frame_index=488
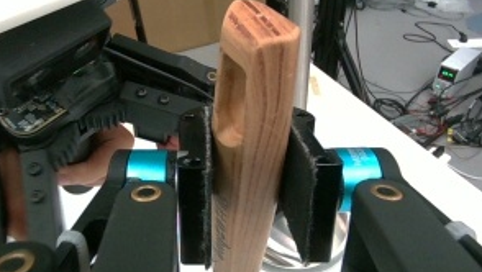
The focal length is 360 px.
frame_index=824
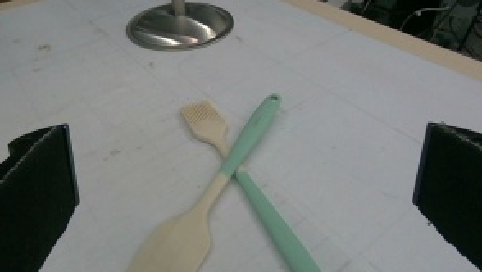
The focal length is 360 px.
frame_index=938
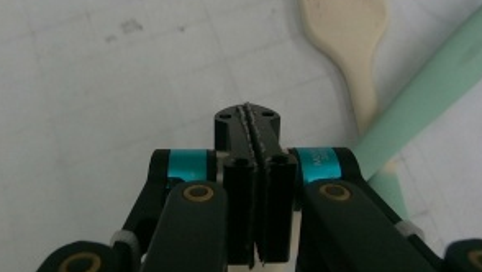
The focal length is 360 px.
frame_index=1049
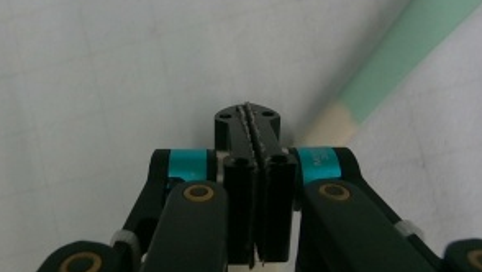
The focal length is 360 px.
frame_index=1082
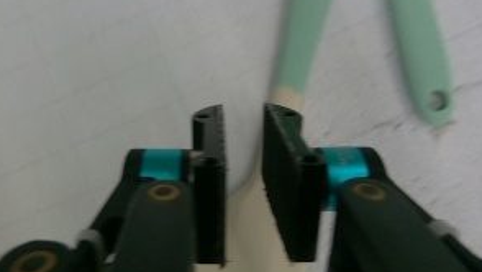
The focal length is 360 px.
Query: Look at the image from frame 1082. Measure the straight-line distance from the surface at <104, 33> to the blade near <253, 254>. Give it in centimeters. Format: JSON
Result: {"answer_cm": 10.7}
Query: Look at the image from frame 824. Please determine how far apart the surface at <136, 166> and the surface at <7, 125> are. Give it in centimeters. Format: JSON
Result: {"answer_cm": 14.9}
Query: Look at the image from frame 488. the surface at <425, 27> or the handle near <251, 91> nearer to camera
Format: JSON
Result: {"answer": "handle near <251, 91>"}
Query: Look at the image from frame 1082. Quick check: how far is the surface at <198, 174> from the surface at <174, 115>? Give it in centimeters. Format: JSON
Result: {"answer_cm": 7.1}
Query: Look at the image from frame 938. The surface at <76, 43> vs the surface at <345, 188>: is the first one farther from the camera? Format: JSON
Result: {"answer": true}
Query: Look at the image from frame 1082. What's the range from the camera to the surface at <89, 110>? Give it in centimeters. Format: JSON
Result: {"answer_cm": 14.0}
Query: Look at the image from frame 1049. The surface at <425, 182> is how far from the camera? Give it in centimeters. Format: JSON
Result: {"answer_cm": 11.6}
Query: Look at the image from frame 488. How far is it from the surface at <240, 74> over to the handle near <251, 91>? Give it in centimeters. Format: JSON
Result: {"answer_cm": 0.7}
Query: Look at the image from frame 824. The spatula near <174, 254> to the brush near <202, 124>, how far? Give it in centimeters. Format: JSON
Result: {"answer_cm": 12.5}
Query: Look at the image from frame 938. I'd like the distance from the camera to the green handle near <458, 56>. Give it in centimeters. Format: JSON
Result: {"answer_cm": 12.7}
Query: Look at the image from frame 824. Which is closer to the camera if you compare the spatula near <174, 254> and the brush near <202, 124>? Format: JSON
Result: {"answer": "spatula"}
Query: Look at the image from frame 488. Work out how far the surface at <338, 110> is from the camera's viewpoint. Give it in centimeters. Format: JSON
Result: {"answer_cm": 60.3}
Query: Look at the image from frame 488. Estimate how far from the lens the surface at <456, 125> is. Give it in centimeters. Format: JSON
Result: {"answer_cm": 144.6}
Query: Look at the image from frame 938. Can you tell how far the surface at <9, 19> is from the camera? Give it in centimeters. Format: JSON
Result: {"answer_cm": 13.8}
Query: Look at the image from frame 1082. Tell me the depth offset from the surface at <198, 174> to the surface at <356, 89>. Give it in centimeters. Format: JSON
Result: {"answer_cm": 6.9}
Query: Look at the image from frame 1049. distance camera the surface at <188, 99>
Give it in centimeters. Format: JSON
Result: {"answer_cm": 11.4}
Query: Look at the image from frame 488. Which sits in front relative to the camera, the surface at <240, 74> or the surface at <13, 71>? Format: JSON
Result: {"answer": "surface at <240, 74>"}
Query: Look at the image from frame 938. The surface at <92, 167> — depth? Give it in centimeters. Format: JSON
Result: {"answer_cm": 12.9}
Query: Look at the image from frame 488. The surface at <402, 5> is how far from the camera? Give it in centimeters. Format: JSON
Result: {"answer_cm": 232.5}
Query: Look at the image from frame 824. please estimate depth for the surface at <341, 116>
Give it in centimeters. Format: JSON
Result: {"answer_cm": 33.9}
